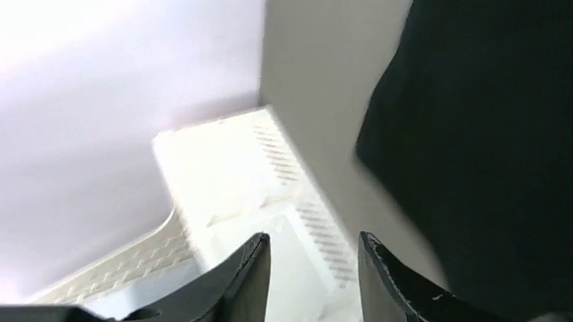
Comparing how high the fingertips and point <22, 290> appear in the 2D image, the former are higher.
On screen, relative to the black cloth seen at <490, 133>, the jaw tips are lower.
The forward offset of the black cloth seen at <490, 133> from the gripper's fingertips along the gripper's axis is 1.7 cm.
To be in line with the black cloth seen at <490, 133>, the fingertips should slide 6.0 cm to the right.
